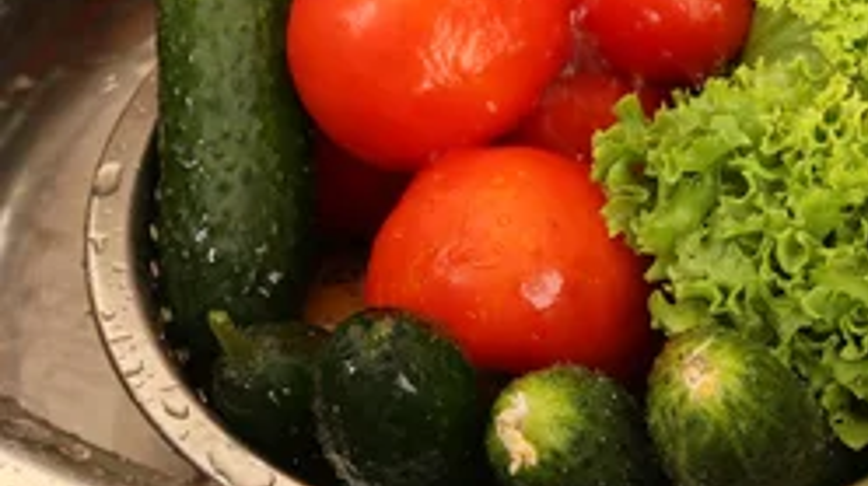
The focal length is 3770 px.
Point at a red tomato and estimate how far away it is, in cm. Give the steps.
Position in the image: (512, 263)
Edge pixels: (397, 208), (649, 330)
Span in the image = sqrt((649 - 397)^2 + (330 - 208)^2) = 280 px
Physical span ≈ 7.4 cm
Distance from the camera = focal length * physical span / span in the image = 3770 * 7.4 / 280 = 99.6 cm
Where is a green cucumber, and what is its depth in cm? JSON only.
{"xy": [229, 124], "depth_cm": 103.4}
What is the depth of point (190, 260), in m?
1.037
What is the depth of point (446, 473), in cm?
94.6
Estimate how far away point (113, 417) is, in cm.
104.5
